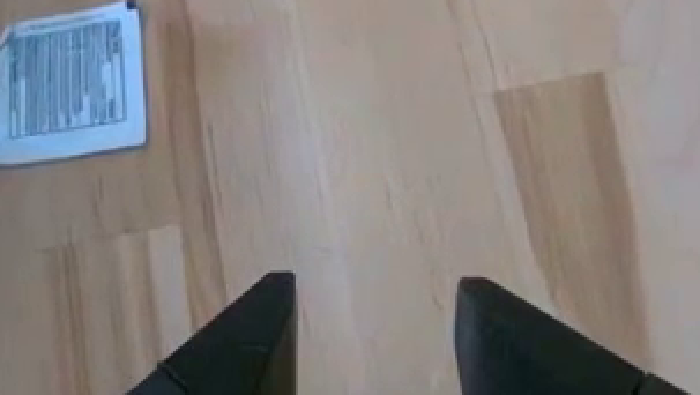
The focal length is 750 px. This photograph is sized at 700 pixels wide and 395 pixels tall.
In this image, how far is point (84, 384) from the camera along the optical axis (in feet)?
0.657

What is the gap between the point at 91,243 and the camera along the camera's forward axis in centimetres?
21.2

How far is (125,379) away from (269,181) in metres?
0.067

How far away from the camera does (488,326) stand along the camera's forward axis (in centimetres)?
9.2

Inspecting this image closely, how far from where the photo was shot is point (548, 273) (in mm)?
199

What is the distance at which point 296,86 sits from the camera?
221mm

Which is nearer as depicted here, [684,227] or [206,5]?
[684,227]

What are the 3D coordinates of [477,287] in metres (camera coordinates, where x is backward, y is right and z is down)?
(-0.104, 0.017, 0.012)

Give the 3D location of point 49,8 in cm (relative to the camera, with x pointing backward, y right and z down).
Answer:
(-23.7, -9.7, -6.1)

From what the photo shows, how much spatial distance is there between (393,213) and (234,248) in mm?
45

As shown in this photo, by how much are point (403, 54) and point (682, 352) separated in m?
0.110

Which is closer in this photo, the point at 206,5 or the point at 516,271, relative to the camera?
the point at 516,271

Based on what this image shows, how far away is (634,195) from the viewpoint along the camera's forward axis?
203 mm

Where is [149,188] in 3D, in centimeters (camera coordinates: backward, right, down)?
(-21.6, -5.9, -0.3)

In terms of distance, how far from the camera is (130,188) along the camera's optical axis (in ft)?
0.709

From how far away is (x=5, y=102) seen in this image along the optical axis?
0.748 feet

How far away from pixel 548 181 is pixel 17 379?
15.6 cm

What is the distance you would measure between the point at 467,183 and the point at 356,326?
0.050 m

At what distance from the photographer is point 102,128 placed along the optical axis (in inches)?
8.75

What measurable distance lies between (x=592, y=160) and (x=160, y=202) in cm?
12.1
